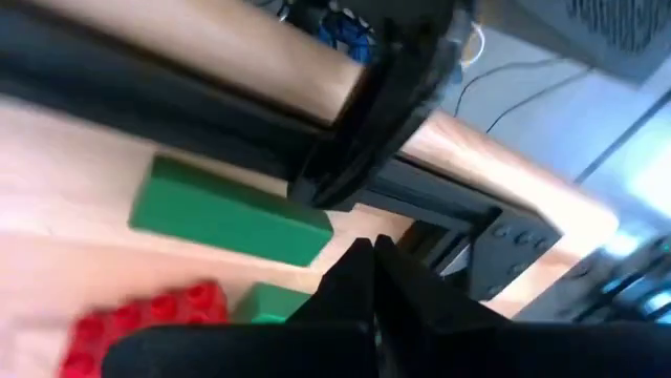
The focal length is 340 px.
| the surface at column 641, row 287 distance from lens (inches) | 91.4 |
| lens-to-surface at column 433, row 185 distance (inches) | 5.3 |
| the surface at column 209, row 175-to-surface at column 566, row 126 depth gap (inches) | 46.4 |
| d_depth(the surface at column 331, row 85, the surface at column 390, row 51) (inches) | 1.1 |
